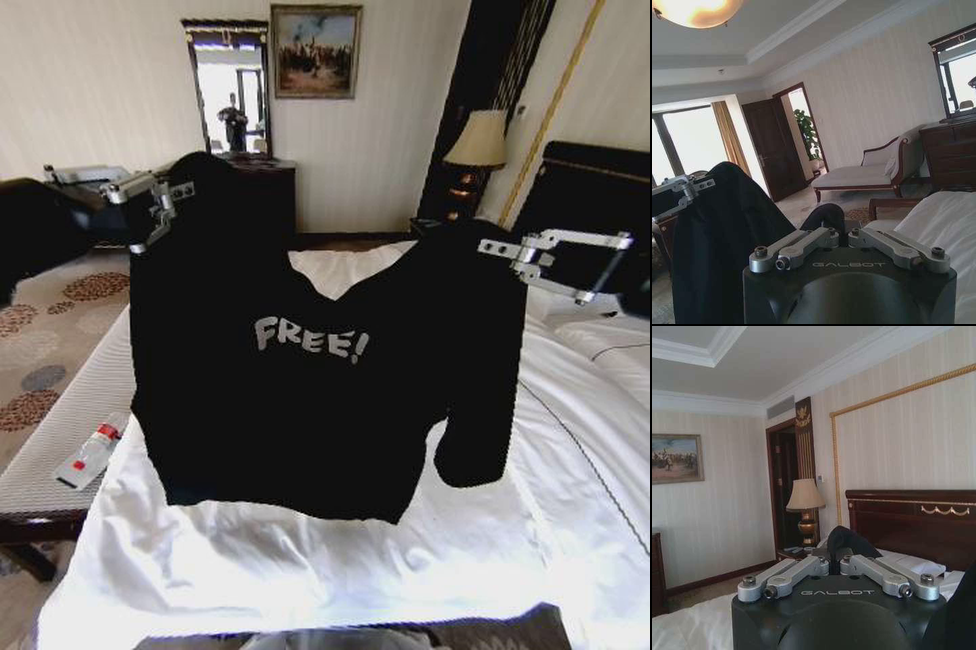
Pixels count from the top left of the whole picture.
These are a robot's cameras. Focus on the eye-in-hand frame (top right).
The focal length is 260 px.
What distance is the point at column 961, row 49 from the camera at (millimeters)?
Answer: ~3012 mm.
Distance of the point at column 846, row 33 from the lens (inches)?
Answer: ~152.8 in.
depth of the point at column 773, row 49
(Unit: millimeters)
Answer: ~3759 mm.
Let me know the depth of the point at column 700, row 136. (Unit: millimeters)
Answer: ~5376 mm.
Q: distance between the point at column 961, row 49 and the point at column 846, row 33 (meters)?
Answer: ~1.628 m.
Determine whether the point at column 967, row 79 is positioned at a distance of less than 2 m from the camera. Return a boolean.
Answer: False
